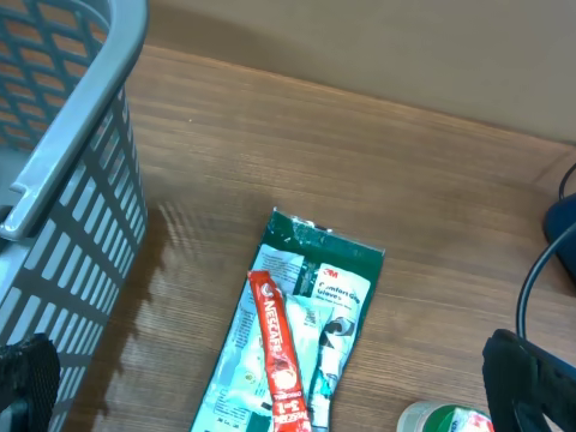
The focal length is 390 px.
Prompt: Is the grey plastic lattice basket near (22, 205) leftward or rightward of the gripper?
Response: My answer: left.

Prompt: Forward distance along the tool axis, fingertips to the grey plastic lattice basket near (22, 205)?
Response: Approximately 2.8 in.

